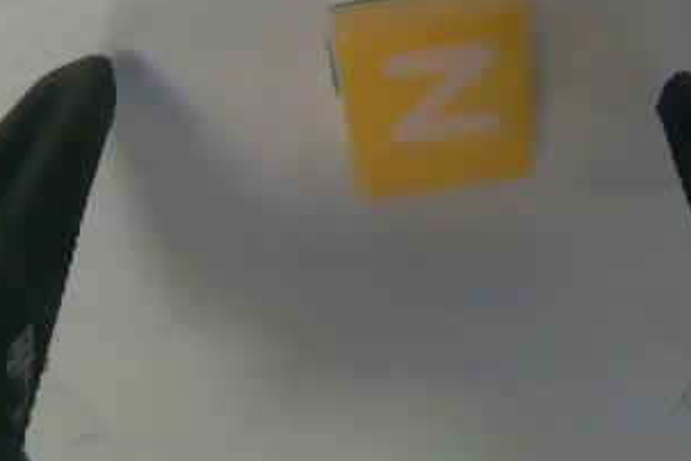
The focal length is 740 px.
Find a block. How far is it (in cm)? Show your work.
Pixel: (429, 49)
Edges: (342, 99), (531, 82)
Apparent size = √((531 - 342)² + (99 - 82)²) = 190 px
True size ≈ 2.9 cm
Distance = focal length × true size / apparent size = 740 × 2.9 / 190 = 11.3 cm
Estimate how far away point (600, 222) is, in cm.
14.6
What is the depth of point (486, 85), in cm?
11.6
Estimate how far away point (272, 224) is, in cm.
14.3
